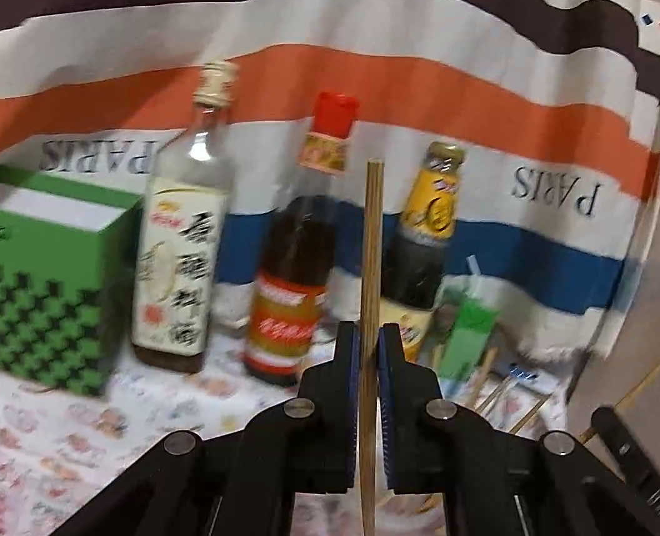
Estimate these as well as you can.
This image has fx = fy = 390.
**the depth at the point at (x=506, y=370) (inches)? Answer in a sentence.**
I'd say 17.6 inches.

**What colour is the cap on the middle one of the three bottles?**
Red

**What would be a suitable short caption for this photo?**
Gripper and stick before three bottles

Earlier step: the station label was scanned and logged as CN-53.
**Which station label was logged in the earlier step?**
CN-53

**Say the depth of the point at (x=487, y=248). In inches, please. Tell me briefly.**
16.1 inches, roughly.

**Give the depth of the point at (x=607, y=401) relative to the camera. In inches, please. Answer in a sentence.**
That's 14.6 inches.

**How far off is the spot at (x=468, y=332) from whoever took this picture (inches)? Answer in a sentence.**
The spot at (x=468, y=332) sits about 14.4 inches away.

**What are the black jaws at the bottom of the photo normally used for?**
Gripping and holding objects

